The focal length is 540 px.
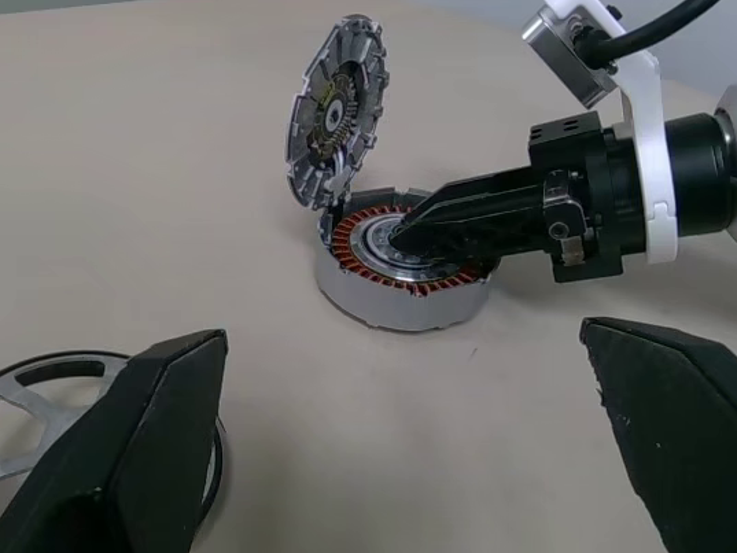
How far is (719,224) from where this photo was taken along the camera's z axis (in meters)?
0.205

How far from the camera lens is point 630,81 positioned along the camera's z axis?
188mm

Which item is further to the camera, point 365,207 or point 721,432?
point 365,207

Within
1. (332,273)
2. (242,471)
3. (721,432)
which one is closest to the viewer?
(721,432)

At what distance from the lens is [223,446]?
174mm

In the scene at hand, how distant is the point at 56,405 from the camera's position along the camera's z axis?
0.548 feet

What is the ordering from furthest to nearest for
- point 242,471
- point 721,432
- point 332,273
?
point 332,273 > point 242,471 > point 721,432

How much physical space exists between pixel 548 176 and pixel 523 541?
5.16 inches

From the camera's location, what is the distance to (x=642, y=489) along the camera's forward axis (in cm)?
8.6

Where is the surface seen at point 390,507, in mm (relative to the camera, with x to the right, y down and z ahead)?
(7, 73, 171)

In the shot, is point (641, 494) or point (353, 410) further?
point (353, 410)

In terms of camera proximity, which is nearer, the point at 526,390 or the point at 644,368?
the point at 644,368

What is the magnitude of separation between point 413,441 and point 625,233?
11.2 centimetres

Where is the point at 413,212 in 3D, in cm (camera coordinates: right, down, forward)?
(2.0, -2.9, 24.7)

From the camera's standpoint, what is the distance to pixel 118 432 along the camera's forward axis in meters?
0.064

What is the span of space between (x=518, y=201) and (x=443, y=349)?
0.068 metres

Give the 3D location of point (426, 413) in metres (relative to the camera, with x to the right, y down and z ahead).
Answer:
(0.021, 0.051, 0.203)

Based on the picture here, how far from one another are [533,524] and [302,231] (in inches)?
6.70

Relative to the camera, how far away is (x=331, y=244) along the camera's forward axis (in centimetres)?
24.8

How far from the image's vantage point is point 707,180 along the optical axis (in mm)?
196

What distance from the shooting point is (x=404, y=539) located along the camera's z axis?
16.3cm

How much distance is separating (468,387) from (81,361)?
14.1 cm

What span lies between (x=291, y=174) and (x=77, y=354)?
0.105m
